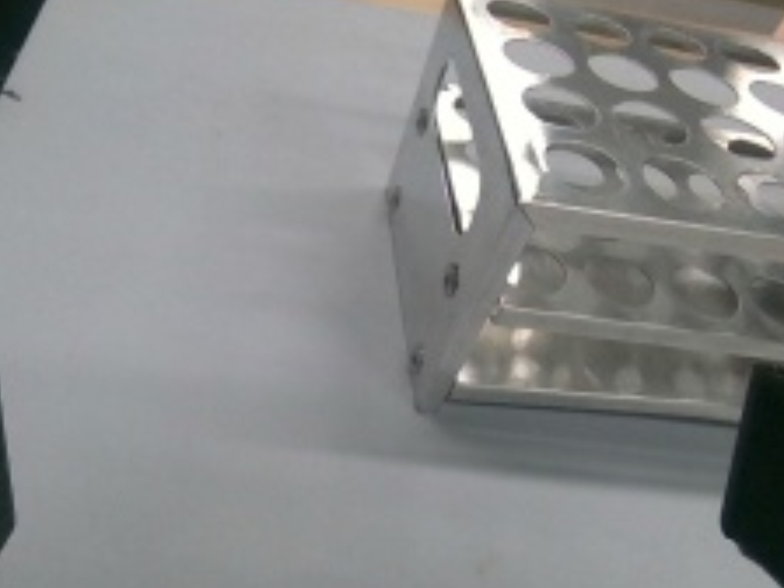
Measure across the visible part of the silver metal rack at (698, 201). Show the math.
Real size ≈ 11.3 cm
Edge pixels: (705, 418), (715, 33)
Size in the image = √((715 − 705)² + (418 − 33)²) = 385 px
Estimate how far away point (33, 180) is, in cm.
24.8
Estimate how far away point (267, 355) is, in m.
0.214
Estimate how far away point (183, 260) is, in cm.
23.5
